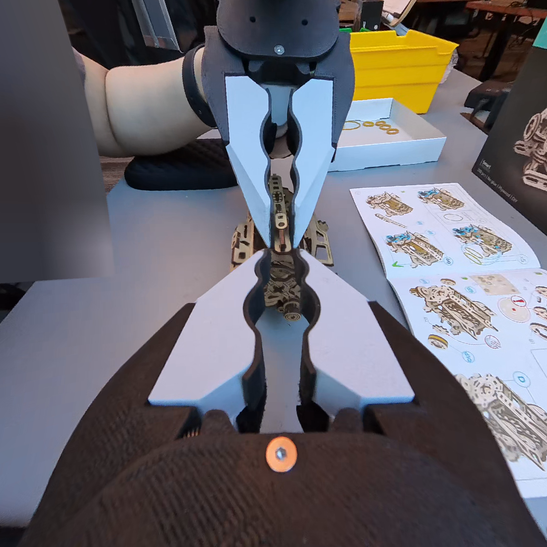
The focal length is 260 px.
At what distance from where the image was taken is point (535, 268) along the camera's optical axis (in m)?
0.224

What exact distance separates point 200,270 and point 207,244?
3.7 centimetres

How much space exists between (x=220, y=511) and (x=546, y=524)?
0.604 ft

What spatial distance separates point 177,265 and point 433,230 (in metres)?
0.264

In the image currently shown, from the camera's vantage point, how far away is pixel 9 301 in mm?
249

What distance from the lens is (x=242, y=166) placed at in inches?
6.00

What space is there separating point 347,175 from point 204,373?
13.82 inches

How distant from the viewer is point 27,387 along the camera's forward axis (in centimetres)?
19.2

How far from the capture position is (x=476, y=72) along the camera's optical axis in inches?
127.26

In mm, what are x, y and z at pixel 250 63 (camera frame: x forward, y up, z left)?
(154, 124, 13)

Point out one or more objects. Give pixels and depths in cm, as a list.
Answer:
- yellow bin (398, 64): 42.7 cm
- model (321, 245): 17.9 cm
- open instruction booklet (479, 299): 20.2 cm
- dark product box (546, 132): 24.0 cm

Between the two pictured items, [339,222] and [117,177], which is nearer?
[339,222]

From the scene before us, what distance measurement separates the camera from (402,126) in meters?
0.444

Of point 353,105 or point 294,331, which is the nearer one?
point 294,331

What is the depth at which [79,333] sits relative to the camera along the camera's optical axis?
0.219 metres

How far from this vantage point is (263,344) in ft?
0.654

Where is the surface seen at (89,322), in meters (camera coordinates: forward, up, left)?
(0.226, -0.041, 0.153)
